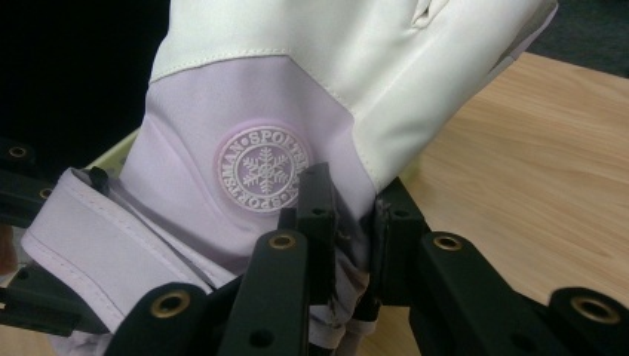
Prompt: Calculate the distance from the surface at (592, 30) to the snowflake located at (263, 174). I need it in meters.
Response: 1.590

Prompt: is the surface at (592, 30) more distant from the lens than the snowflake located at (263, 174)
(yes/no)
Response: Yes.

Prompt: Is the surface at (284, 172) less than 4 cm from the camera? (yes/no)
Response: No.

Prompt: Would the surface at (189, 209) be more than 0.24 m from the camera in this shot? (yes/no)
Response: No.

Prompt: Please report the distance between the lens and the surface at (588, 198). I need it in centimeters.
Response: 25.8

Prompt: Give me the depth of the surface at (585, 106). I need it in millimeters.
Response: 306

